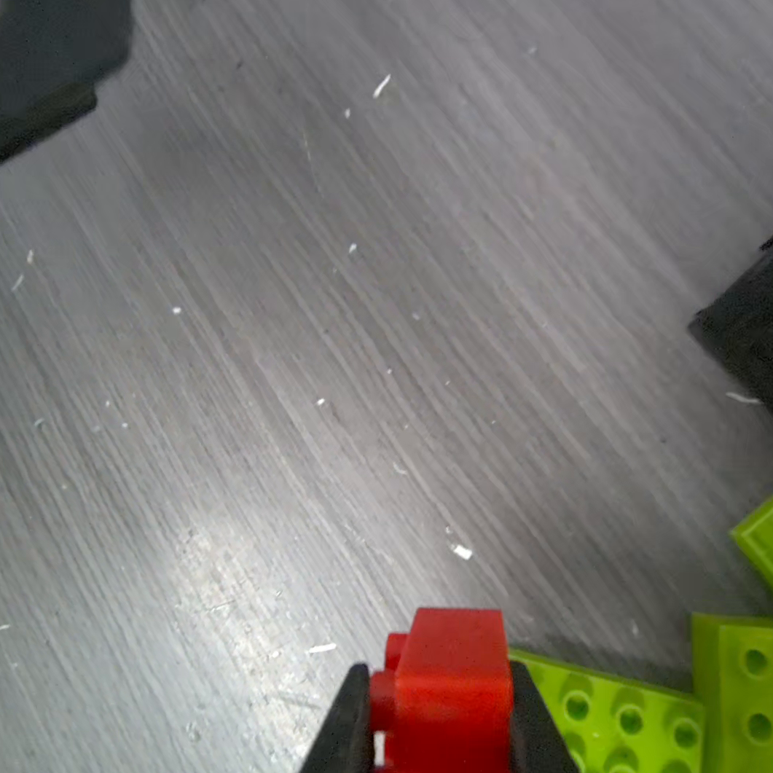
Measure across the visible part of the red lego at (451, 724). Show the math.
True size ≈ 2.2 cm
Opposite edges: (372, 723), (508, 725)
Size in the image = √((508 − 372)² + (725 − 723)²) = 136 px
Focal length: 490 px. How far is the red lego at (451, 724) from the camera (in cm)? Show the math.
Depth = focal length × true size ÷ size in the image = 490 × 2.2 ÷ 136 = 7.9 cm
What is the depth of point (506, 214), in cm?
19.0
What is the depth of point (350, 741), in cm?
7.2
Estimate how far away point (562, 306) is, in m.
0.183
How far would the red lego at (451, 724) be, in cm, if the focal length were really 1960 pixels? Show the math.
Depth = focal length × true size ÷ size in the image = 1960 × 2.2 ÷ 136 = 31.7 cm
